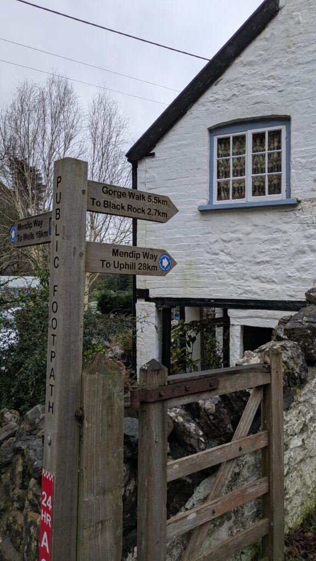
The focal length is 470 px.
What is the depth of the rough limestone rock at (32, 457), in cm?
285.2
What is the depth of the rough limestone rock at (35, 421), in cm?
324.4
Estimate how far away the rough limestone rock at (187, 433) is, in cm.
288.1
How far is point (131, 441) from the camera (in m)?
2.643
